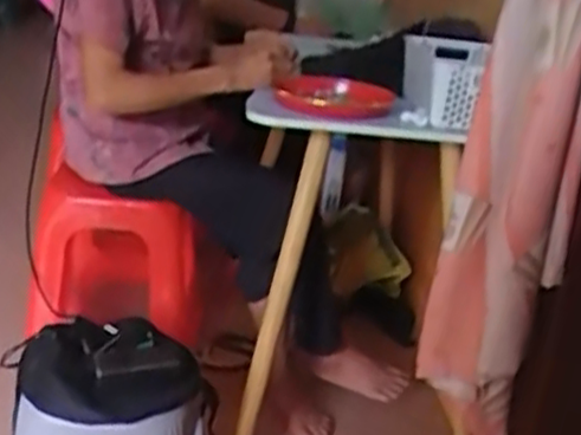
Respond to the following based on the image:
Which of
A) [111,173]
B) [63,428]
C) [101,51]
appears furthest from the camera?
[111,173]

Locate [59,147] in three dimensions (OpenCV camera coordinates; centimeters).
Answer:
(-43.9, -13.4, 152.9)

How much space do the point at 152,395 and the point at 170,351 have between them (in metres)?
0.09

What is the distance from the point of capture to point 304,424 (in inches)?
65.74

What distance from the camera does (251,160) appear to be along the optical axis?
1523 mm

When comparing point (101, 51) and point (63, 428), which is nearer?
point (63, 428)

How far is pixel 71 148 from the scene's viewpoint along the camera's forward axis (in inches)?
59.14

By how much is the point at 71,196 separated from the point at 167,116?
0.775ft

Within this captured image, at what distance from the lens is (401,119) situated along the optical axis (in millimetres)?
1269

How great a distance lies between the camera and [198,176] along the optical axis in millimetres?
1595

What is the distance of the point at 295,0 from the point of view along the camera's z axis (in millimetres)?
2498

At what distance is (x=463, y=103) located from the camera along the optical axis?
1257 millimetres

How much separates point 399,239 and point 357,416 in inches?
20.29

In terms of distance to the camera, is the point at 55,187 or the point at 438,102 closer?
the point at 438,102

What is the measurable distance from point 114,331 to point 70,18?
52.8 centimetres

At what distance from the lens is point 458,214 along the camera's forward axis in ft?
4.16

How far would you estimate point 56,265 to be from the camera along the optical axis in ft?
5.11

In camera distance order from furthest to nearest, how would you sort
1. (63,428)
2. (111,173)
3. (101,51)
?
(111,173) > (101,51) > (63,428)

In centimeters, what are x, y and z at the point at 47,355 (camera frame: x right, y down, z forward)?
(-37.0, 21.0, 122.7)

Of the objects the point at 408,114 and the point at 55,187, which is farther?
the point at 55,187

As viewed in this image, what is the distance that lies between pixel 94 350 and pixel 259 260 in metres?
0.39

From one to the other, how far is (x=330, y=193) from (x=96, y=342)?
1195 mm

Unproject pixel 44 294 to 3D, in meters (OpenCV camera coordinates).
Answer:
(-0.469, 0.148, 1.533)
